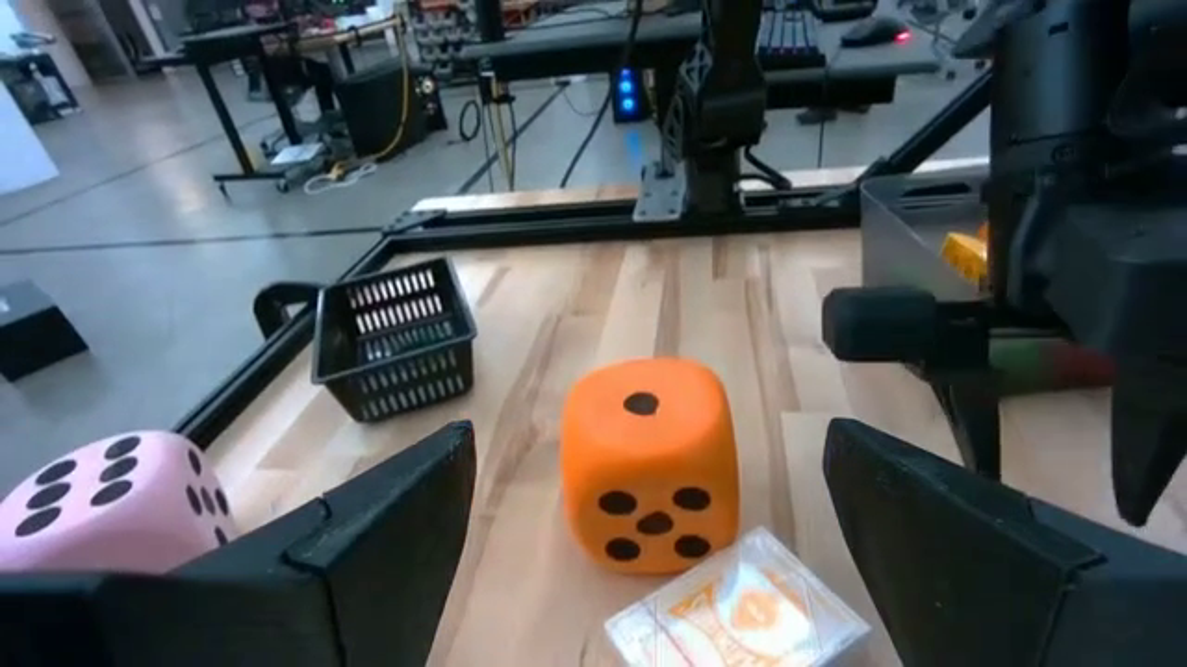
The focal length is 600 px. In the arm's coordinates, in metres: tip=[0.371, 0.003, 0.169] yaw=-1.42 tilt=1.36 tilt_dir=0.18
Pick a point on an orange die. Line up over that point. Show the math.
Orange die: at (650, 456)
Where the gripper would land: below the image
Offset right in the image: about -0.002 m
Offset up in the image: about 0.111 m
Image right, in the arm's axes = (cos(yaw), sin(yaw)) = (cos(-1.42), sin(-1.42)) = (0.150, -0.989)
Image up, in the arm's axes = (-sin(yaw), cos(yaw)) = (0.989, 0.150)
Move = offset right * image right + offset up * image up = -0.002 * (0.150, -0.989) + 0.111 * (0.989, 0.150) = (0.109, 0.019) m
Target = tip + move = (0.371, 0.003) + (0.109, 0.019) = (0.480, 0.022) m
Distance to move = sqrt(0.109^2 + 0.019^2) = 0.111 m
Lined up already (within 0.02 m)? 0.111 >= 0.02, so no
